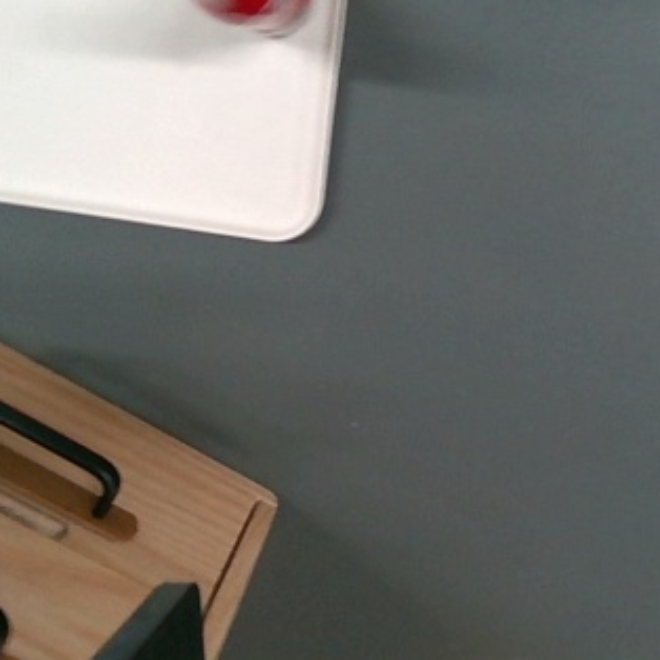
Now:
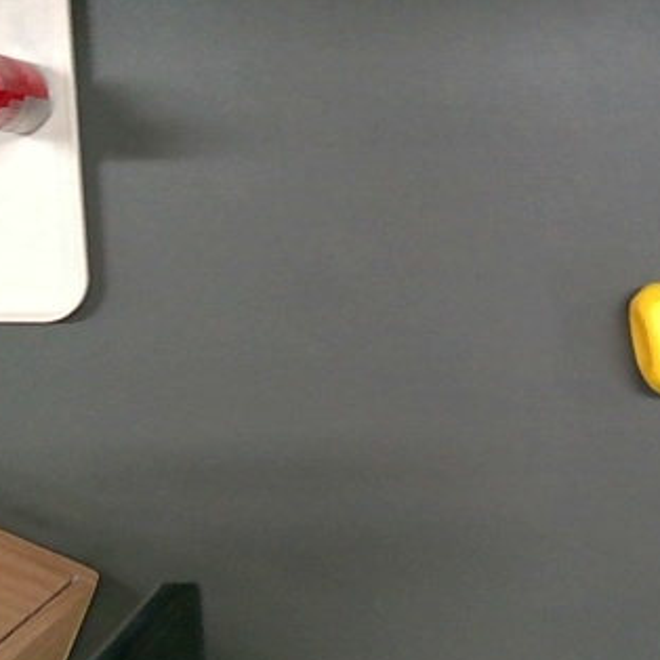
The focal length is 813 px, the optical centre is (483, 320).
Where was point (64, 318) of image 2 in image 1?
[289, 239]
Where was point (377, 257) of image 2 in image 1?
[618, 224]
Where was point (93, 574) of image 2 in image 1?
[273, 497]
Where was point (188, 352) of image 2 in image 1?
[407, 290]
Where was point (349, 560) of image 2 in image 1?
[527, 509]
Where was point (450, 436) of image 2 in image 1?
[649, 405]
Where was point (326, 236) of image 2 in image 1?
[572, 195]
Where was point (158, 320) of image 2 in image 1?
[383, 254]
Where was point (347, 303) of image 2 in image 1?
[579, 265]
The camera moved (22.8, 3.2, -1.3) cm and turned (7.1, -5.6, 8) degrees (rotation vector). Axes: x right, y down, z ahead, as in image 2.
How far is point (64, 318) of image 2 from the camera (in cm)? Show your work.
Match in image 1: (289, 239)
Lens distortion: small
Without the rotation = (289, 239) rotated by (-7.1, 5.6, -8) degrees = (369, 362)
Disparity in x = 369 − 64 = 305 px
Pixels from centre = 369 − 483 = -114 px
Depth = (focal length × move right − pixels from centre × move ahead) ÷ disparity = (813 × 22.8 − (-114) × (-1.3)) ÷ 305 = (18536.4 − 148.2) ÷ 305 = 18388.2 ÷ 305 = 60.3 cm
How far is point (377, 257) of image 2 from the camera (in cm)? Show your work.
Match in image 1: (618, 224)
Lens distortion: small
Without the rotation = (618, 224) rotated by (-7.1, 5.6, -8) degrees = (692, 300)
Disparity in x = 692 − 377 = 315 px
Pixels from centre = 692 − 483 = 209 px
Depth = (focal length × move right − pixels from centre × move ahead) ÷ disparity = (813 × 22.8 − 209 × (-1.3)) ÷ 315 = (18536.4 − (-271.7)) ÷ 315 = 18808.1 ÷ 315 = 59.7 cm
